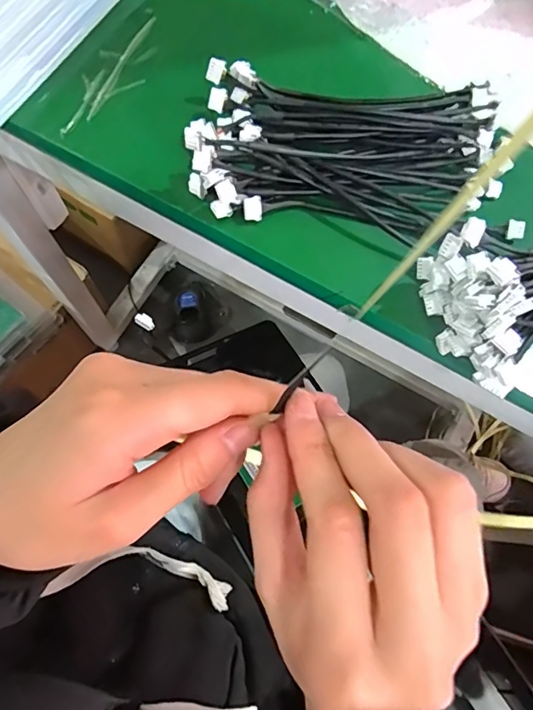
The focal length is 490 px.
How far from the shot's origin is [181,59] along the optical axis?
1.270 ft

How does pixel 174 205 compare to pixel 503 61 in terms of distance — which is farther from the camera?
pixel 503 61

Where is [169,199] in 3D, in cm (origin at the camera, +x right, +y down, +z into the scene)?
(-6.7, -10.8, 33.9)

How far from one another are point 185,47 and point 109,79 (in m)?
0.069

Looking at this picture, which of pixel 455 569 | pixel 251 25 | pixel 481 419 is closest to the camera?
pixel 455 569

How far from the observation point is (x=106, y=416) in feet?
0.480

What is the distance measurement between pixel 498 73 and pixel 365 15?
11.7cm

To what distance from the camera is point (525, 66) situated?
0.385m

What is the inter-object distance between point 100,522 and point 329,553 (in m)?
0.071

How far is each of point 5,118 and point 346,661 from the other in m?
0.393

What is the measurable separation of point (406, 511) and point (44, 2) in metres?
0.427

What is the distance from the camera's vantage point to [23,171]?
54.8 cm

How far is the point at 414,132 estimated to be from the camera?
358mm

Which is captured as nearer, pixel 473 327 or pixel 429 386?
pixel 473 327

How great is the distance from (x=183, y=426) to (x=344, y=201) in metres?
0.244

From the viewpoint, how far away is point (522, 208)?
1.178 feet

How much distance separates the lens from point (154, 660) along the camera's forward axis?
0.358 m

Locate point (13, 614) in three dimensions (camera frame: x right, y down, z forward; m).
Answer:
(-0.110, 0.113, 0.214)

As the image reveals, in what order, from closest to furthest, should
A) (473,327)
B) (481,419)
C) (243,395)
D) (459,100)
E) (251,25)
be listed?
1. (243,395)
2. (473,327)
3. (459,100)
4. (251,25)
5. (481,419)

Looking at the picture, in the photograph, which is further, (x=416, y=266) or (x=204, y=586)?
(x=204, y=586)

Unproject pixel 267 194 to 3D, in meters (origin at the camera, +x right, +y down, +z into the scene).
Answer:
(0.001, -0.110, 0.336)

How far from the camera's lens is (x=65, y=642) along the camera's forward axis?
1.063 feet

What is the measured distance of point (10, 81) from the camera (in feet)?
1.142
